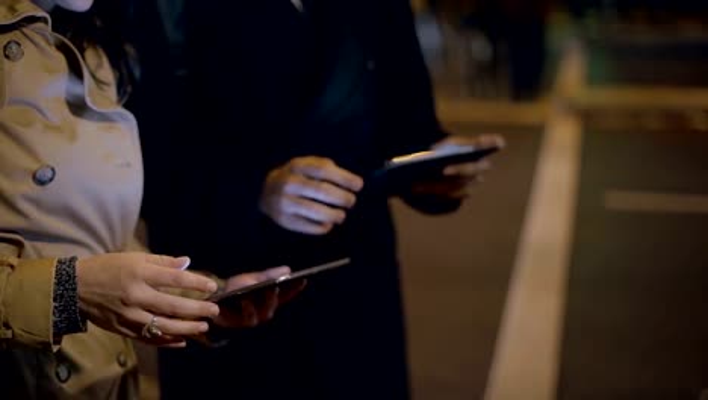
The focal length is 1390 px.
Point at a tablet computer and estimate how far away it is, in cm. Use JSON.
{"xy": [279, 281], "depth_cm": 164.0}
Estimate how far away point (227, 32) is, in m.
1.781
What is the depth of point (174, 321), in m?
1.482
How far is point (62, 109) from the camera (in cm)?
157.7
